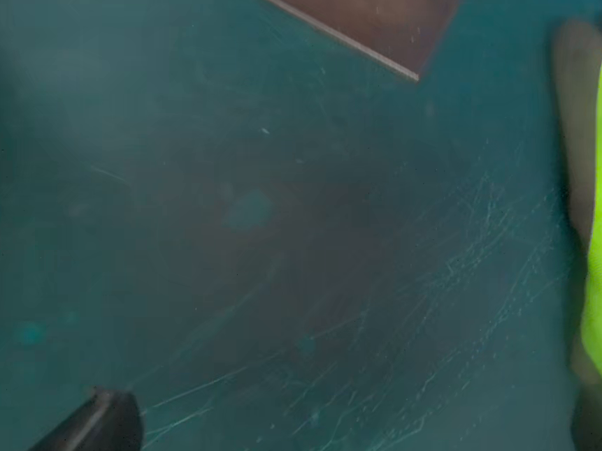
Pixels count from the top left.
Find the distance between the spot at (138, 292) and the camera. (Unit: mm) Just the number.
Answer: 193
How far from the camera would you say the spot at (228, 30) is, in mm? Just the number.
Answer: 237
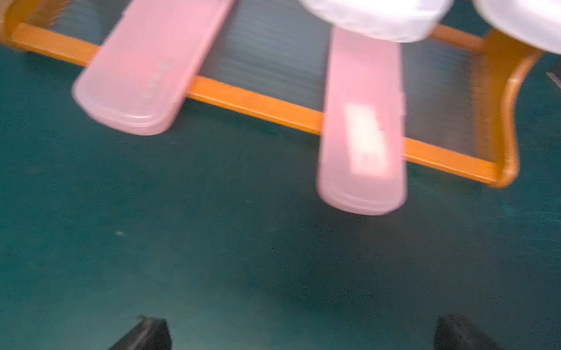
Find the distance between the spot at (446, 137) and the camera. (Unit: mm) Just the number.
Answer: 318
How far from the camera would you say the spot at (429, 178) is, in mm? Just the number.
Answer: 307
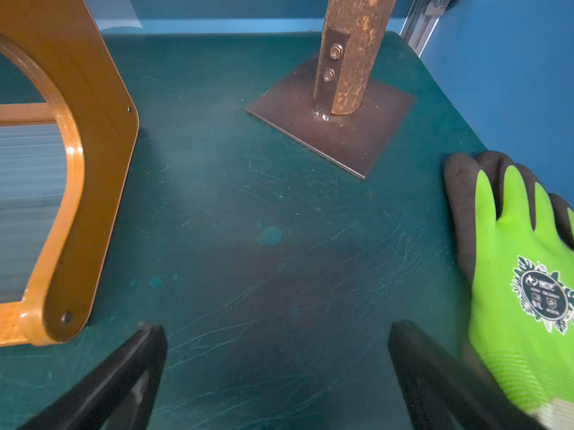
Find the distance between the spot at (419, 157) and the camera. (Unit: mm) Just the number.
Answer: 260
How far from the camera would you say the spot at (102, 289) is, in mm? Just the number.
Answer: 155
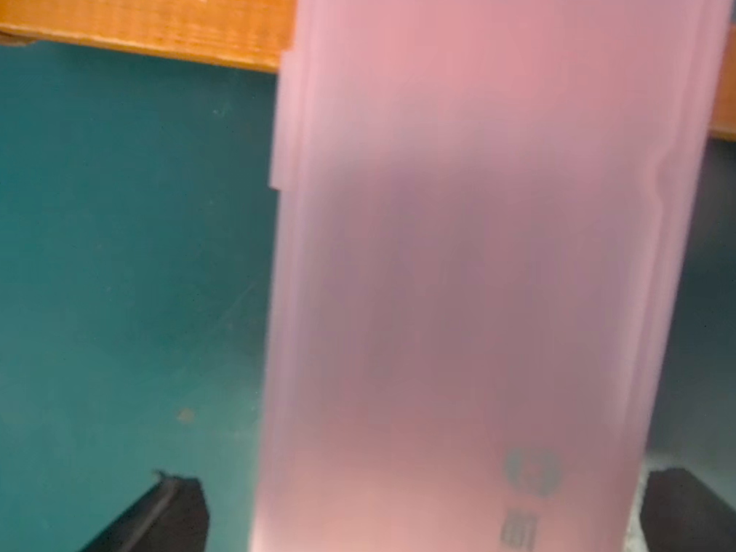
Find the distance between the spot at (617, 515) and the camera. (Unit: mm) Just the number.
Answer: 92
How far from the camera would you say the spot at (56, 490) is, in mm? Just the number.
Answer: 160
